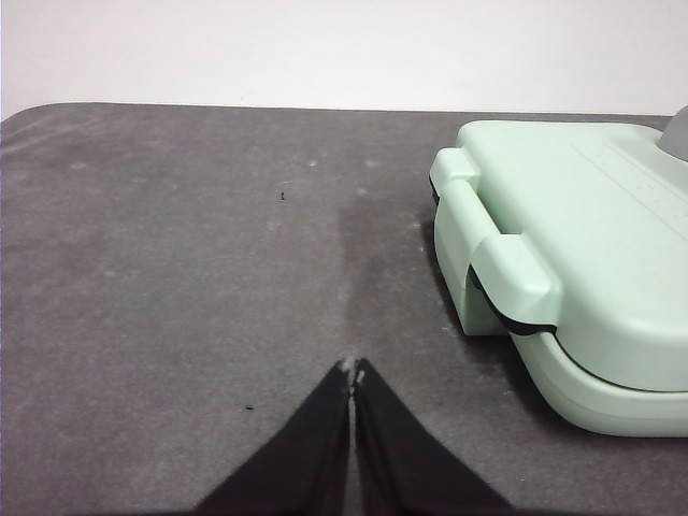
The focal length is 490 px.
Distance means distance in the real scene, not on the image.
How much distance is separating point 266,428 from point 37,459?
104mm

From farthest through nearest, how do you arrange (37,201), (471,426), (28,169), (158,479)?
(28,169), (37,201), (471,426), (158,479)

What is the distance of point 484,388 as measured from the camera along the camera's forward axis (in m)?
0.27

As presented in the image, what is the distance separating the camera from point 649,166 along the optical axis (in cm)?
31.5

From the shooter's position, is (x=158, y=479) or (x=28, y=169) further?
(x=28, y=169)

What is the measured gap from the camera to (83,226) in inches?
15.50

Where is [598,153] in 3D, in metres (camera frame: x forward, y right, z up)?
(0.331, 0.166, 0.071)

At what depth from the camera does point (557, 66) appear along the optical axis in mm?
684

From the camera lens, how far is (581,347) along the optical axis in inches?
8.15

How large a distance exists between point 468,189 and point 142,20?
1.712 ft

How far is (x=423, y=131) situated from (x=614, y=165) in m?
0.34

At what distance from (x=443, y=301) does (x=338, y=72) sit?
0.45 m

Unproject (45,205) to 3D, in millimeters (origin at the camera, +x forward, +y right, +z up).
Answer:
(419, -261, 45)

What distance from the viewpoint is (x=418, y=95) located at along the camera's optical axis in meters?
0.69

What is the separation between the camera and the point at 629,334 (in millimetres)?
192

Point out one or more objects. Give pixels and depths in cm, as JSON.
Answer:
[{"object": "flat green griddle cover", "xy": [581, 247], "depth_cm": 23.0}, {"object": "bare desk", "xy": [195, 270], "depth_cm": 35.1}]

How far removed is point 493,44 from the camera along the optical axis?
66.3cm

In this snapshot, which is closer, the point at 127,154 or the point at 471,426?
the point at 471,426
